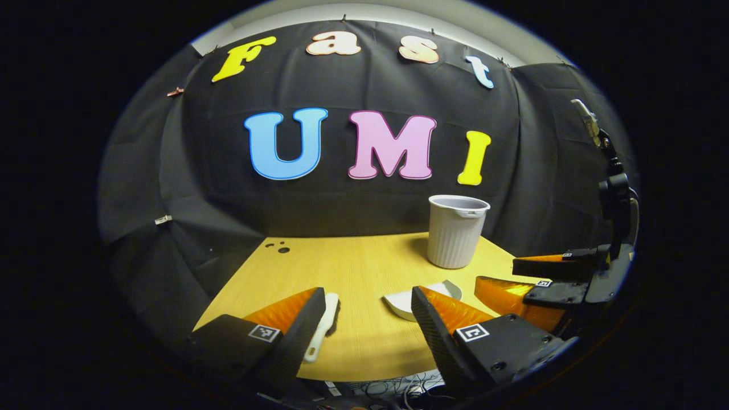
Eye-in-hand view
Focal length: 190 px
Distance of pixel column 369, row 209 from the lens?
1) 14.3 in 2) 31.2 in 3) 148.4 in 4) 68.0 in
2) 31.2 in
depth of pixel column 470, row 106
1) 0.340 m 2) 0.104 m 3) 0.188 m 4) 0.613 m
4) 0.613 m
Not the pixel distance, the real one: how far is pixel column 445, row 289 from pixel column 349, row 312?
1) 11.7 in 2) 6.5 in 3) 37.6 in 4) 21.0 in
1) 11.7 in
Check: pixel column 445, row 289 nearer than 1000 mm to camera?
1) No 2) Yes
2) Yes
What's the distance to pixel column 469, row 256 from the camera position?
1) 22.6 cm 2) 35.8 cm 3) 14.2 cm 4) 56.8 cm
4) 56.8 cm
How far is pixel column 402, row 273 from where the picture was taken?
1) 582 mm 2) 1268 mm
1) 582 mm
